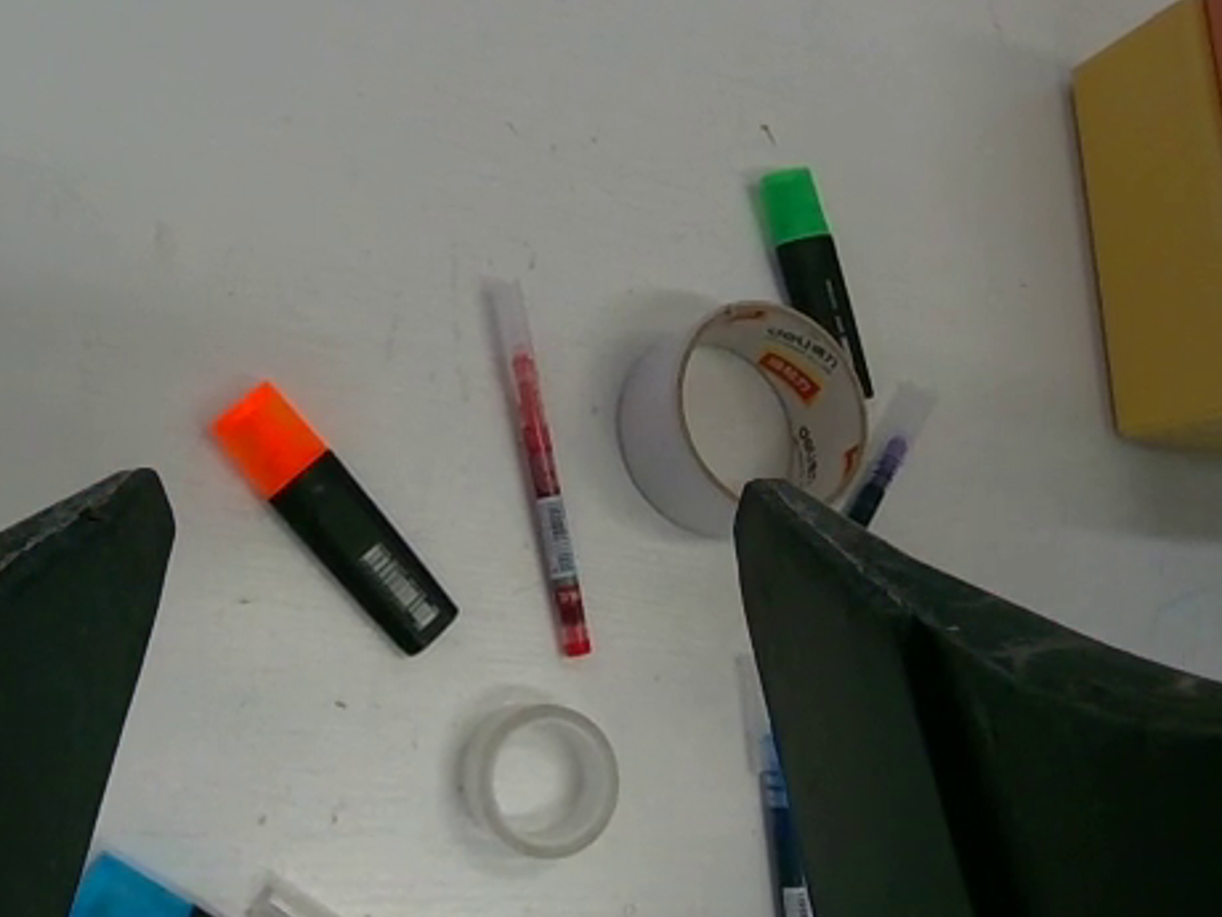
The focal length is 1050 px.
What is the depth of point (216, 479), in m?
0.356
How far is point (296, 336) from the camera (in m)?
0.379
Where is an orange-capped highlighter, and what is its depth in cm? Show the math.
Pixel: (282, 458)
Endpoints: (234, 404), (439, 634)
Size in pixels = √((439 − 234)² + (634 − 404)²) = 308 px
True size ≈ 10.4 cm
Depth = focal length × true size / size in pixels = 1050 × 10.4 / 308 = 35.5 cm
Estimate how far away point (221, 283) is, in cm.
37.5
